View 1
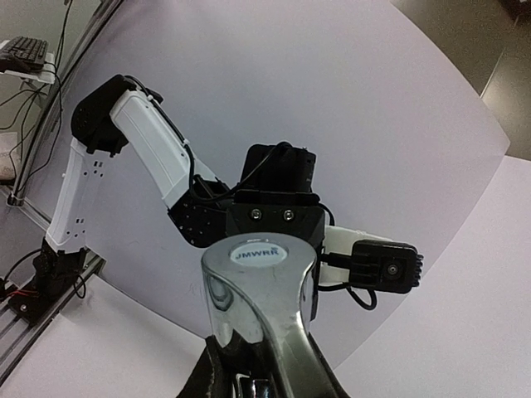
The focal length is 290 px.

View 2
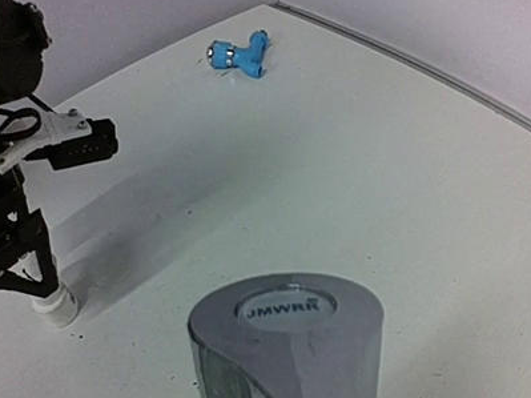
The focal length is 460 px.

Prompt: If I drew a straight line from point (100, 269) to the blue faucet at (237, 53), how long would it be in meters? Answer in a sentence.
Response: I get 0.35m.

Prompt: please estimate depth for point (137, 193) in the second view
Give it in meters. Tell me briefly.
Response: About 0.49m.

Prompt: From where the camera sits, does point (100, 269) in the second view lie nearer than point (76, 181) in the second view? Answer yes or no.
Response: yes

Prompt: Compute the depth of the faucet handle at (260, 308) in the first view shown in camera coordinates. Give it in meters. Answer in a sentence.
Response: The faucet handle at (260, 308) in the first view shown sits about 0.06m away.

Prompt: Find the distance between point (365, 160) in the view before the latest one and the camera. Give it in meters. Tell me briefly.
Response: About 0.62m from the camera.

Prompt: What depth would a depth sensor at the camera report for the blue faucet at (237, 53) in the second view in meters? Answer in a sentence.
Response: That's 0.62m.

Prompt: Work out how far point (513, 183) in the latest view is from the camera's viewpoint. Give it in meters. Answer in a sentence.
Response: I'd say 0.44m.

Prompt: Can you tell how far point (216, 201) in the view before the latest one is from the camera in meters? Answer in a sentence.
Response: Point (216, 201) in the view before the latest one sits about 0.30m away.

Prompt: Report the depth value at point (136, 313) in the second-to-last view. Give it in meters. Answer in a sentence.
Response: The depth is 0.62m.

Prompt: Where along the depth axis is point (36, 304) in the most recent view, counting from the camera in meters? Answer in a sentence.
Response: Point (36, 304) in the most recent view sits about 0.36m away.

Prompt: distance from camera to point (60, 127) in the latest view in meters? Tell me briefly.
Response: Maybe 0.30m.

